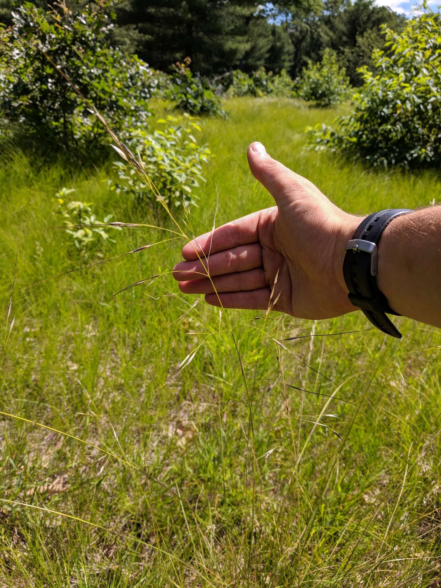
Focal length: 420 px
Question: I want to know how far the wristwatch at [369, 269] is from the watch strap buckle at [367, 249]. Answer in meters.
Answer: 0.017 meters.

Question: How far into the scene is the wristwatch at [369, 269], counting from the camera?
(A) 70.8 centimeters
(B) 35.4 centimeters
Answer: B

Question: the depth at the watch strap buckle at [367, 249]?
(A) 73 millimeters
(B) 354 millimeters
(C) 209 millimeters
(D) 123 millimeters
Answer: B

